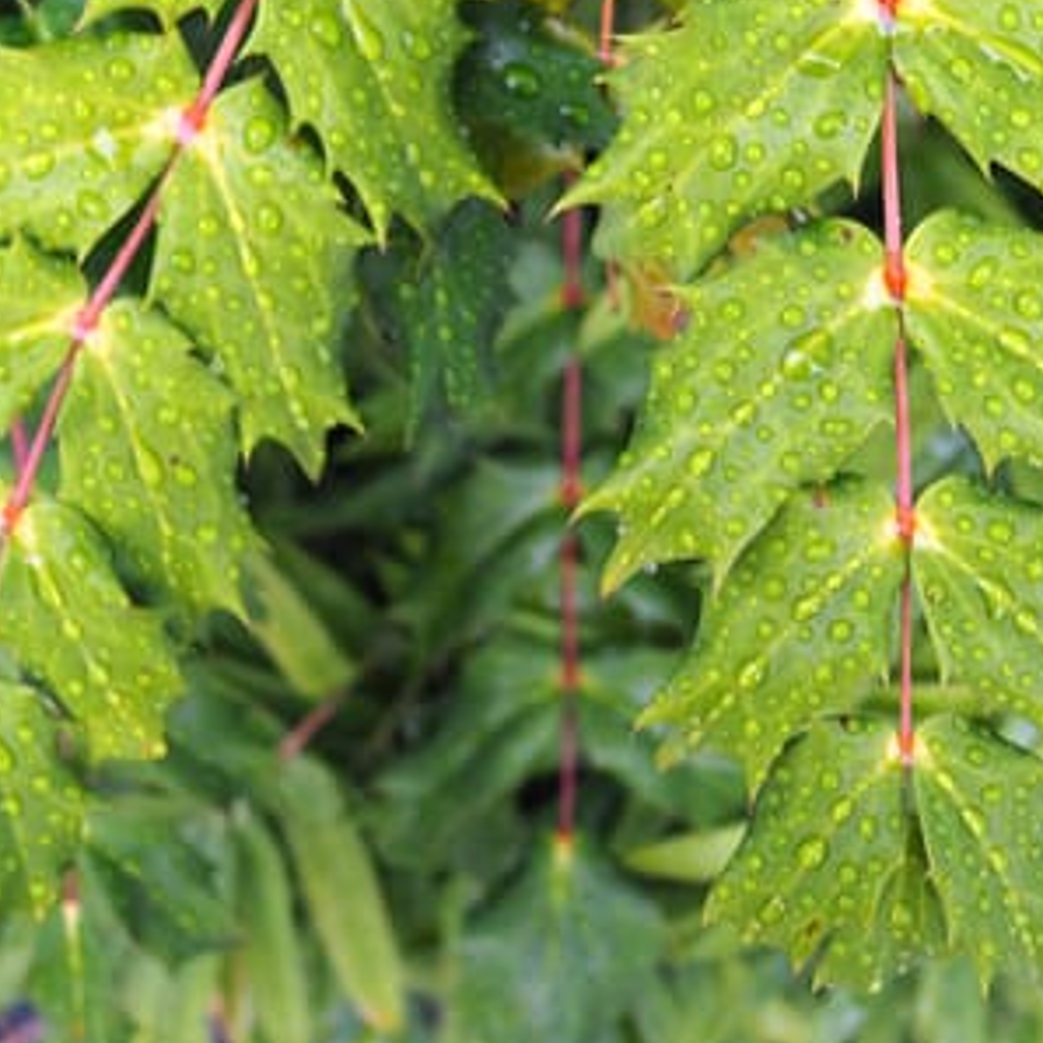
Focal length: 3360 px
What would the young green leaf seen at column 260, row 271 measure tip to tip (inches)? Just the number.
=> 2.8
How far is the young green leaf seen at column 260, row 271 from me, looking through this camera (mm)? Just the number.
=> 620
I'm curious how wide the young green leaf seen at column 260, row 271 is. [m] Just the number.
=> 0.042
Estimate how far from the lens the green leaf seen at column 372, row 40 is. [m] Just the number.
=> 0.618
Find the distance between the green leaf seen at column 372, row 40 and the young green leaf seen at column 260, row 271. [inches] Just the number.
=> 1.9
